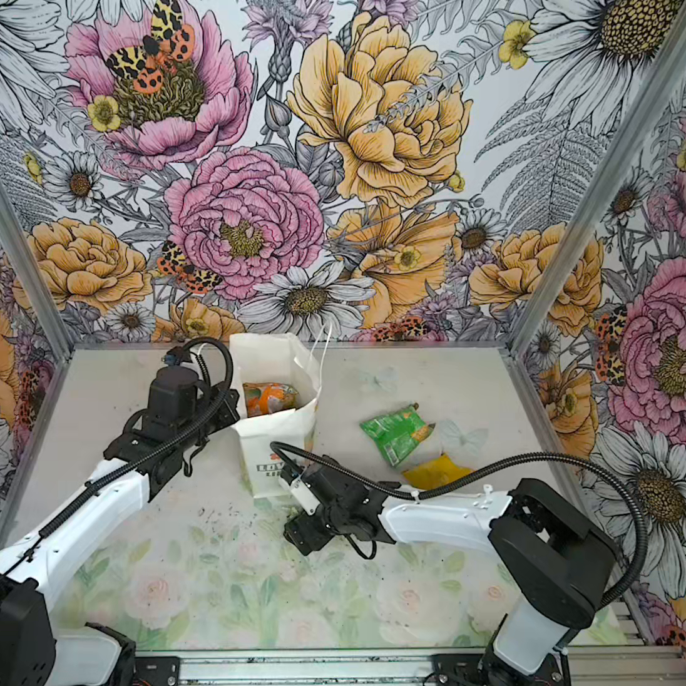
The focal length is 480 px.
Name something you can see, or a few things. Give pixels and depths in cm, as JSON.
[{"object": "orange snack bag", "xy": [260, 399], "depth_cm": 96.2}, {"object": "aluminium front rail", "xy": [213, 683], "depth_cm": 76.9}]
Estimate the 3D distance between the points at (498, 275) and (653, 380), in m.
0.401
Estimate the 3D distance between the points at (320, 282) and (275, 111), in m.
0.385
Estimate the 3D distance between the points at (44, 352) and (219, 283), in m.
0.475
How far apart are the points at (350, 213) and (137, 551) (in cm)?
79.8
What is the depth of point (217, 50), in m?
0.783
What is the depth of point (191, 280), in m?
1.128
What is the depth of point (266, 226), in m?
1.018
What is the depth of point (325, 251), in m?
1.068
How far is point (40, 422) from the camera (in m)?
1.146
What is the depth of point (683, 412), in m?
0.780
